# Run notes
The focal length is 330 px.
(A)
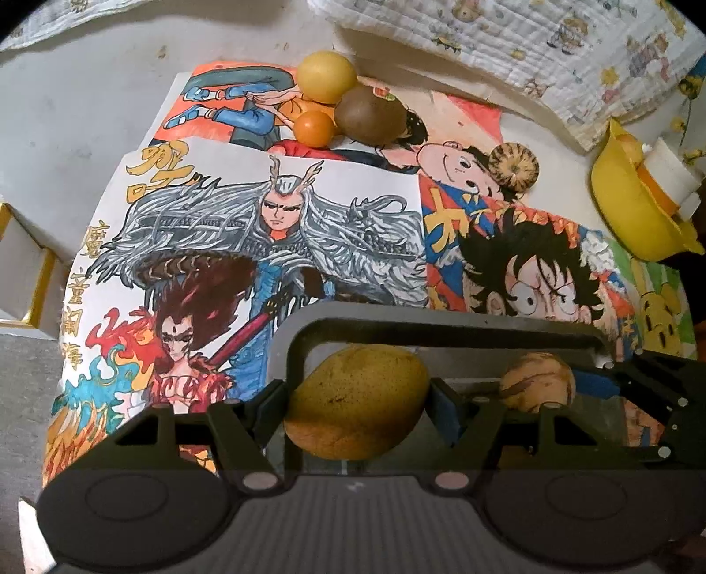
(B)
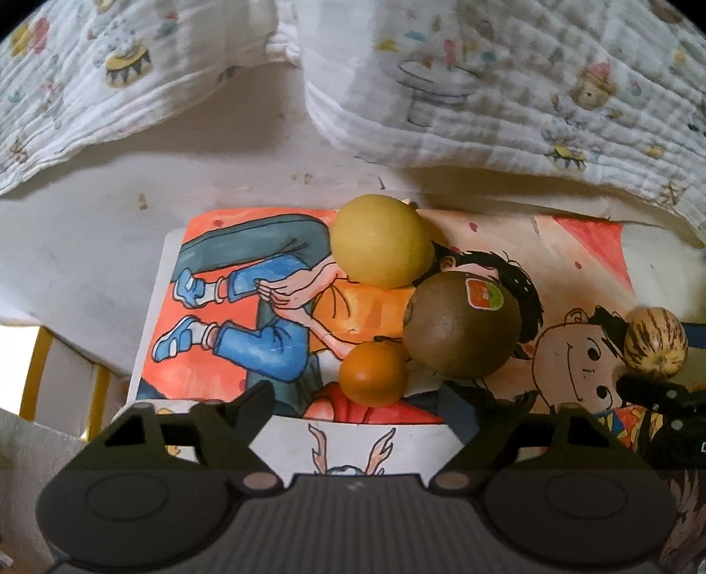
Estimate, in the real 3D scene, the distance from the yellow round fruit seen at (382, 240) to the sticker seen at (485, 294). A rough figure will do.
0.06 metres
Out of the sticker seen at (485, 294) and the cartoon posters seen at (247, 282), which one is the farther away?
the cartoon posters
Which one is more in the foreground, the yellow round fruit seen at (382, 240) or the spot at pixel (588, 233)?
the yellow round fruit seen at (382, 240)
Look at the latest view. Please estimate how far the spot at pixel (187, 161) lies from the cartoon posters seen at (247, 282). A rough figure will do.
0.10 metres
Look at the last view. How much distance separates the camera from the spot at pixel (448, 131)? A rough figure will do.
0.12 metres
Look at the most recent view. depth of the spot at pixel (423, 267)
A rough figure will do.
0.18 metres
